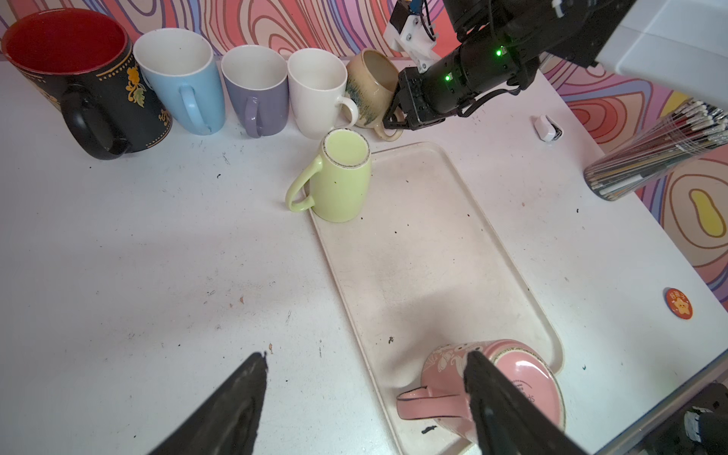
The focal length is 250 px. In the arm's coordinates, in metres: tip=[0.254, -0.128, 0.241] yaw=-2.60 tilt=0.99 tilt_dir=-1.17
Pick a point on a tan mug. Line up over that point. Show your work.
Tan mug: at (370, 79)
Going straight down, the gripper lands at: (319, 373)
Error right in the image: about 0.036 m
Error up in the image: about 0.351 m
Image right, in the arm's axes = (cos(yaw), sin(yaw)) = (cos(-2.60), sin(-2.60)) = (-0.857, -0.516)
Image up, in the arm's axes = (-sin(yaw), cos(yaw)) = (0.516, -0.857)
Move = error right * image right + error up * image up = 0.036 * (-0.857, -0.516) + 0.351 * (0.516, -0.857) = (0.150, -0.319) m
Target = tip + move = (0.254, -0.128) + (0.150, -0.319) = (0.404, -0.447) m
Distance to move = sqrt(0.150^2 + (-0.319)^2) = 0.353 m
Lined up to begin with (within 0.02 m)? 0.353 >= 0.02, so no
